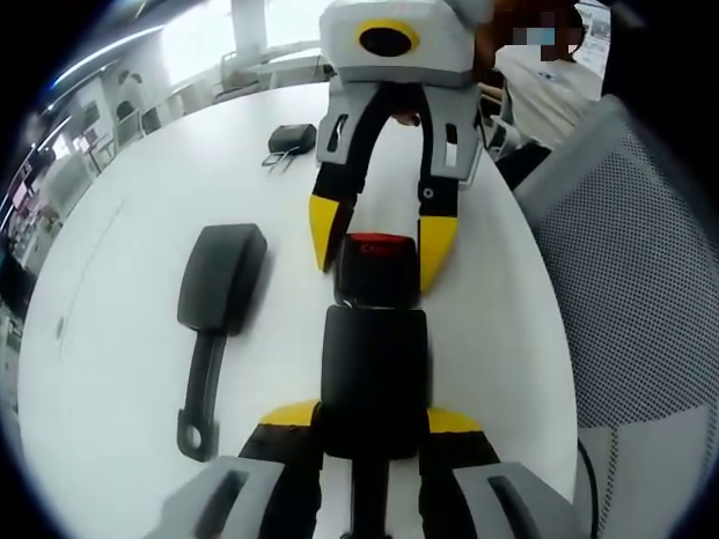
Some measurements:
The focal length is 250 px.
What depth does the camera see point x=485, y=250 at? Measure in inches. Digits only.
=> 7.2
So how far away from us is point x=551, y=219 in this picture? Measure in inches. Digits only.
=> 7.8
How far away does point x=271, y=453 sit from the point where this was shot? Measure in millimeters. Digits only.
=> 62
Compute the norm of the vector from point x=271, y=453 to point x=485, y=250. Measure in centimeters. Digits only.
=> 19.6
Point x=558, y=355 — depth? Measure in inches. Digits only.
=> 5.1
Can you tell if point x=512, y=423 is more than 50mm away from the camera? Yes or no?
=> Yes
